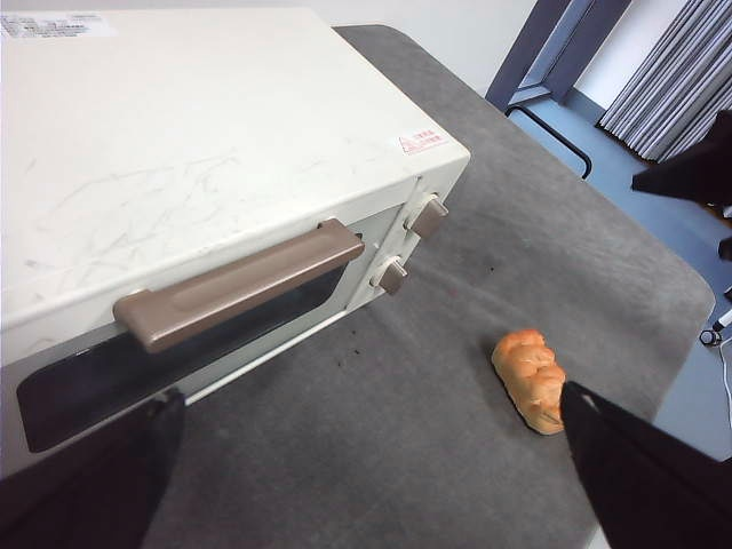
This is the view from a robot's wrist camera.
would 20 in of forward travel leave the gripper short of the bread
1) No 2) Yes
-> 1) No
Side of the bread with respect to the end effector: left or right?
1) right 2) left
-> 1) right
